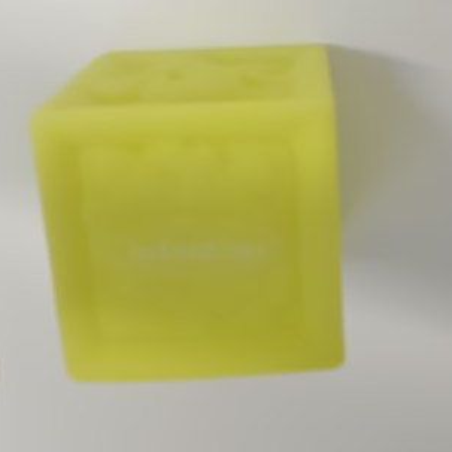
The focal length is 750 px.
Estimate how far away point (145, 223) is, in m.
0.141
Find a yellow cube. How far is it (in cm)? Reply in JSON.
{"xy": [187, 167], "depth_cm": 13.9}
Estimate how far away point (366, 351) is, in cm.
20.5
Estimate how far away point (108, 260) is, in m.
0.143
